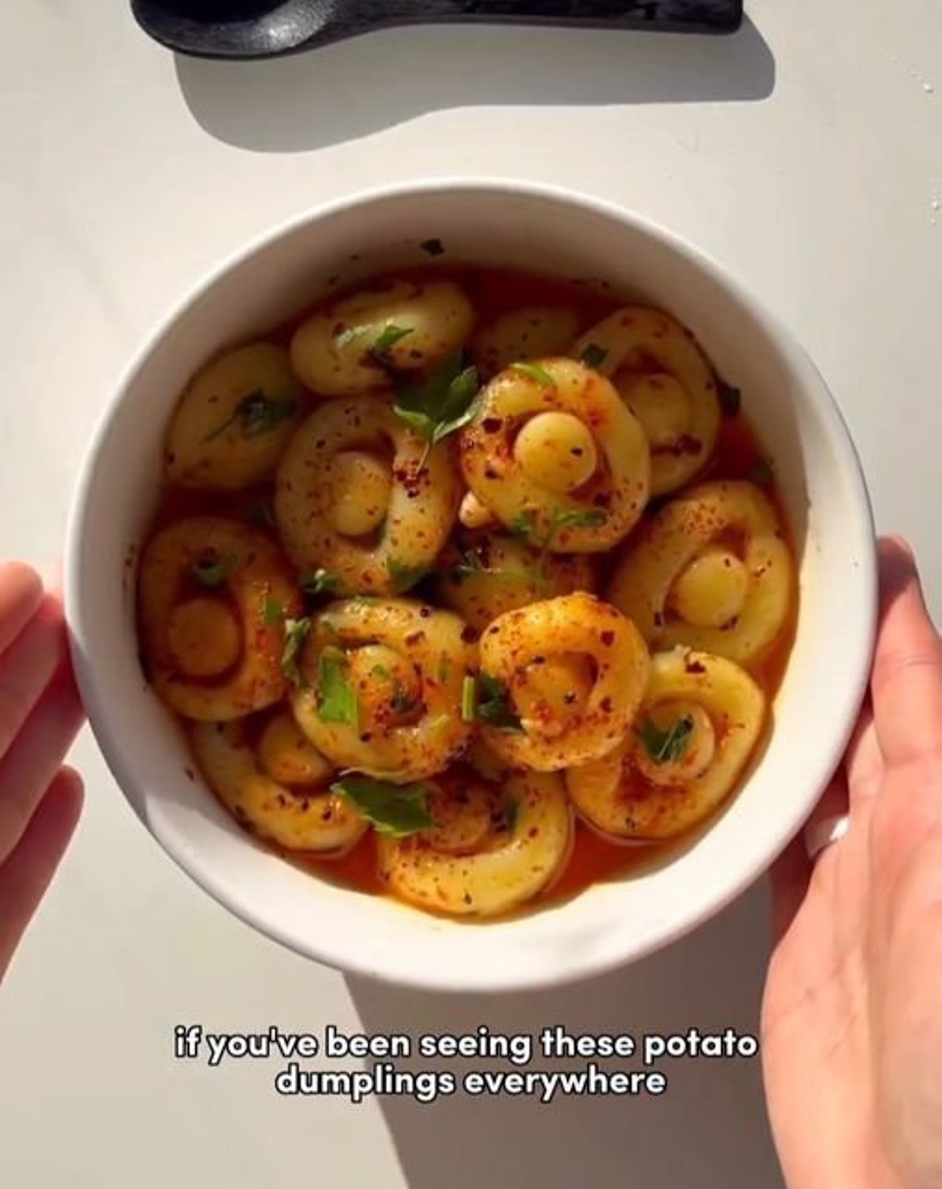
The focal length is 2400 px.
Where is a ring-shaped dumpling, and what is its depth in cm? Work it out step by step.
Location: (214, 617)
Edge pixels: (207, 517), (222, 719)
Apparent size = √((222 − 207)² + (719 − 517)²) = 203 px
True size ≈ 4.2 cm
Depth = focal length × true size ÷ apparent size = 2400 × 4.2 ÷ 203 = 49.7 cm
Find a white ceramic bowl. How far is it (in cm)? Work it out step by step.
Location: (803, 493)
Edge pixels: (452, 989), (508, 186)
Apparent size = √((508 − 452)² + (989 − 186)²) = 805 px
True size ≈ 16.0 cm
Depth = focal length × true size ÷ apparent size = 2400 × 16.0 ÷ 805 = 47.7 cm
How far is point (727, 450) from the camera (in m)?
0.510
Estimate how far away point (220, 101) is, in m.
0.542
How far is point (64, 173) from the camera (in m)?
0.543
